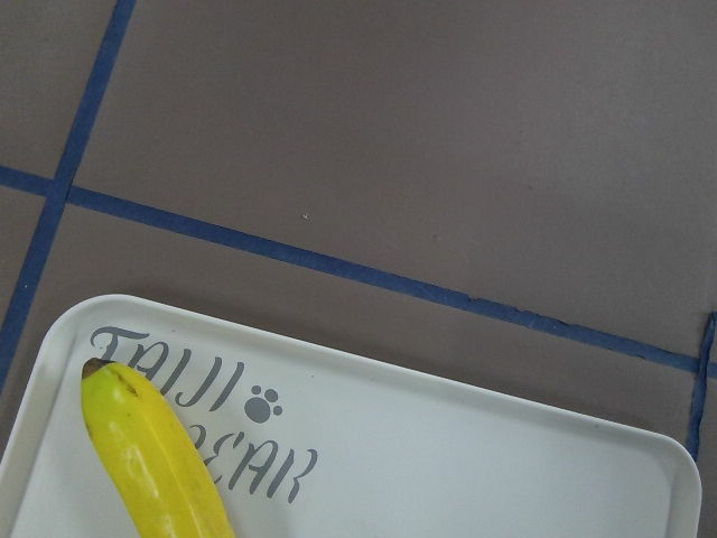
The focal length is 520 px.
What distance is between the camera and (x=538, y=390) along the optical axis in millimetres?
314

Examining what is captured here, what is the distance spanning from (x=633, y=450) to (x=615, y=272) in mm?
110

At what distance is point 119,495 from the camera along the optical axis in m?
0.262

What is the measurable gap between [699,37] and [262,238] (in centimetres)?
34.0

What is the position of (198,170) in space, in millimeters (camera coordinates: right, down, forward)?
(-89, -56, 290)

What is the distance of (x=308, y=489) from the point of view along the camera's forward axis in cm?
28.0

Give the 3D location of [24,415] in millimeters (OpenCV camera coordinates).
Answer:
(-160, 69, 249)

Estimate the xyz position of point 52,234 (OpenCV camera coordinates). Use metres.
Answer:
(-0.160, -0.019, 0.272)

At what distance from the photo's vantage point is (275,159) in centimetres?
29.9

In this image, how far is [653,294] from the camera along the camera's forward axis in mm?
337

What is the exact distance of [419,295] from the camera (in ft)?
1.006

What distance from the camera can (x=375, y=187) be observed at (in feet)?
1.014

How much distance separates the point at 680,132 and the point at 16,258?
1.365ft

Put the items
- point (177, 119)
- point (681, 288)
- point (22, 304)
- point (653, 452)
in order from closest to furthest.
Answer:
point (22, 304) → point (177, 119) → point (653, 452) → point (681, 288)

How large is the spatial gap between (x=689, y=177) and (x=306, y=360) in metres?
0.285

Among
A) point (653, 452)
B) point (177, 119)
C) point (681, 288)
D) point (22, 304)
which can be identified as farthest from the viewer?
point (681, 288)

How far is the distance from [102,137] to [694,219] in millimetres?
373

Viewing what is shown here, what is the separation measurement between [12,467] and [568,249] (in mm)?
327

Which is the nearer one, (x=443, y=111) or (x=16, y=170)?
(x=16, y=170)

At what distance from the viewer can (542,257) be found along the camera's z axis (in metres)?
0.325

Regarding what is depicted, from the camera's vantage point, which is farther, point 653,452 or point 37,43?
point 653,452

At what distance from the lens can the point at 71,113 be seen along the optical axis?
28.0cm
